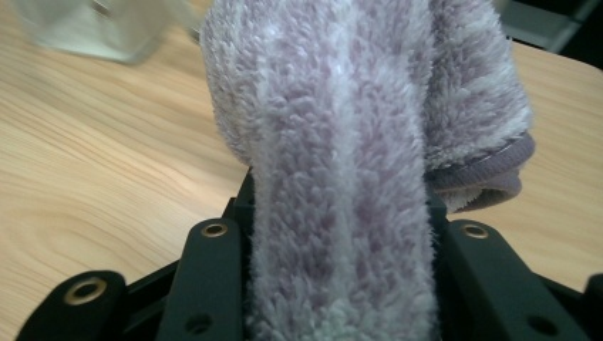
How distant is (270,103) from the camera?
0.069 meters

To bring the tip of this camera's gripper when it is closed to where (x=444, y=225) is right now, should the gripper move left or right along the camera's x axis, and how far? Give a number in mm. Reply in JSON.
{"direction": "right", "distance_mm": 27}

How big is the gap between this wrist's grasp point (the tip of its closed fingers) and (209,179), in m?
0.102

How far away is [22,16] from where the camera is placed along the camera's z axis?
0.241 metres

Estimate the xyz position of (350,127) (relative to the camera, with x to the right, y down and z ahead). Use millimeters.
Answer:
(11, -9, 65)

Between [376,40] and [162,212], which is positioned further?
[162,212]

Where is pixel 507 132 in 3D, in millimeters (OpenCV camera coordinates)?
(58, -11, 86)

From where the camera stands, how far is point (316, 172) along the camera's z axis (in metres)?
0.064

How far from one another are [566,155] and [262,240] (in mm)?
306

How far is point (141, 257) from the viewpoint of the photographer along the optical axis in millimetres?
153

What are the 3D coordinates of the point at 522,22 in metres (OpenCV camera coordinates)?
(1.093, -0.732, 1.511)

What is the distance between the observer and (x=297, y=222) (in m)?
0.064

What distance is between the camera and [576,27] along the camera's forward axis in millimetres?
1410

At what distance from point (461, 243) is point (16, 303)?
6.93 inches

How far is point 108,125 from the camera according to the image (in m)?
0.208

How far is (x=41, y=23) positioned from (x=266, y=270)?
1.021 ft

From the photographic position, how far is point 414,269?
0.064 m

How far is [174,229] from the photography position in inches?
6.54

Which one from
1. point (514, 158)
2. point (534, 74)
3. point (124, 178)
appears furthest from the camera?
point (534, 74)

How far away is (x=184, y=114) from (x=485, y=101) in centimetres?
19.7

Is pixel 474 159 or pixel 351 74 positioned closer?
pixel 351 74

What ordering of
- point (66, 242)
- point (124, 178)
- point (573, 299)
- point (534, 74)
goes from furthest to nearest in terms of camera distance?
point (534, 74) > point (124, 178) > point (66, 242) > point (573, 299)

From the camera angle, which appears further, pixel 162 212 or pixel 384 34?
pixel 162 212

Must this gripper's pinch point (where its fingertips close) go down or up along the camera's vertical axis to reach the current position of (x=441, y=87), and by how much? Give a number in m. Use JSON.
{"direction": "up", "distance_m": 0.030}

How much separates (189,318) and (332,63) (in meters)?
0.057

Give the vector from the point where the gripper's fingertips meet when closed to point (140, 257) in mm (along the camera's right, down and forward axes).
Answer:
(-89, 37, 41)
